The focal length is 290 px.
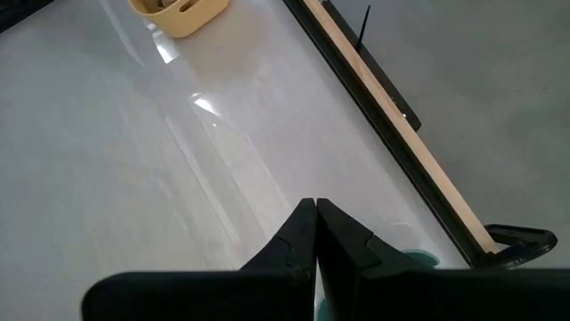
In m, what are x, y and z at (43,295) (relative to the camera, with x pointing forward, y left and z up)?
(0.418, 0.358, -0.195)

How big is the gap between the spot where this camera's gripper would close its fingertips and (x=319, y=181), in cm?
29.5

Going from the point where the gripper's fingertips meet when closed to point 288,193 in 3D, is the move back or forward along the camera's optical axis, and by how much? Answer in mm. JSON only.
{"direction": "forward", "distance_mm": 295}

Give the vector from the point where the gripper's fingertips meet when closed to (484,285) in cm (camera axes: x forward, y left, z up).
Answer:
(-7.4, -1.4, 0.3)

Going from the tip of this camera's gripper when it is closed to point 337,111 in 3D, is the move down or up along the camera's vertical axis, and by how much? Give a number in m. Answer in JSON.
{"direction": "up", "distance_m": 0.090}

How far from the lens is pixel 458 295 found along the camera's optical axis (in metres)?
0.036

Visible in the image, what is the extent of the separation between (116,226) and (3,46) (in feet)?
1.290

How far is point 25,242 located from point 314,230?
0.551 meters

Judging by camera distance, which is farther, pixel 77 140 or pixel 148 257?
pixel 77 140

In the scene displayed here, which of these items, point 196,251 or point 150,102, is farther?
point 150,102

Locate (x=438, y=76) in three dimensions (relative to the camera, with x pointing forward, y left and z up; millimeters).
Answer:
(1279, -661, 376)

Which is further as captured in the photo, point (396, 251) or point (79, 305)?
point (79, 305)

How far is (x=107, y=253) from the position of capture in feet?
1.371

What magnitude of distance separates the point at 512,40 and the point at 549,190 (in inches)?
26.06

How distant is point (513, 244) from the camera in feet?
1.131

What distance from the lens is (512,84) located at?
1235mm

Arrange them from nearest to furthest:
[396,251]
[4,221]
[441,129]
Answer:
[396,251], [4,221], [441,129]

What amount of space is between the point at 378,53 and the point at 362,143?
1084mm

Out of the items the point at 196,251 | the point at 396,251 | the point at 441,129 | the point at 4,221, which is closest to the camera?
the point at 396,251

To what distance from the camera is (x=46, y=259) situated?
42.6 centimetres

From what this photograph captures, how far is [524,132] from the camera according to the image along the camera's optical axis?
1195 millimetres

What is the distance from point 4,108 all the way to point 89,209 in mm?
244

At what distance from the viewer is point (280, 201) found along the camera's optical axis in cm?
40.4

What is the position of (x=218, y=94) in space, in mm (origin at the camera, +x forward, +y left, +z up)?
(442, 108, 102)

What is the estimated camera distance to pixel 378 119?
0.401 m

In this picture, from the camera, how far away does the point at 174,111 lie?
0.445 m

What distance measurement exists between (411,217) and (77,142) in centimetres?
51.2
